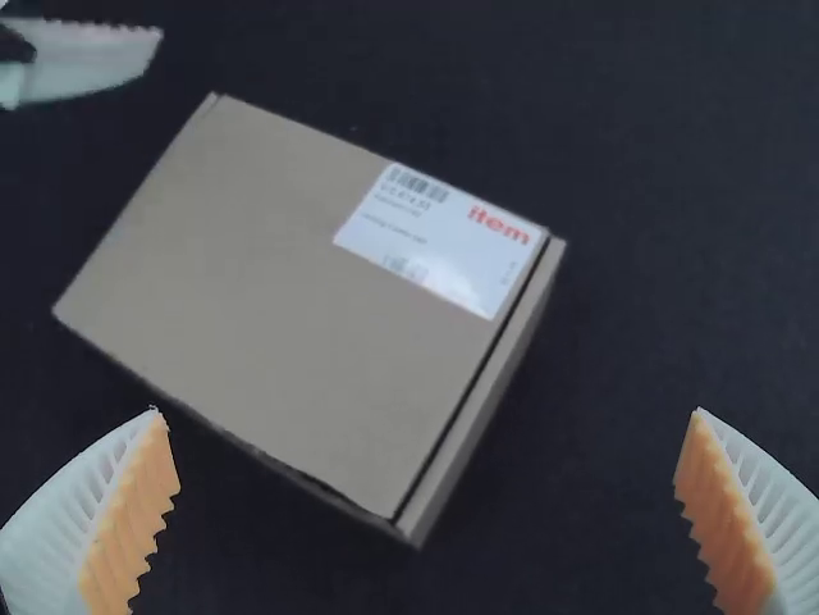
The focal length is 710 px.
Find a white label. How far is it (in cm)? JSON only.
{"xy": [422, 229], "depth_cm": 26.7}
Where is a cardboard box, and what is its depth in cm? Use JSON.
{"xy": [337, 306], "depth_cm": 25.6}
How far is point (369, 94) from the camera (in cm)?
41.6
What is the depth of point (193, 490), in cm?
33.2
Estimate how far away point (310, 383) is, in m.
0.246
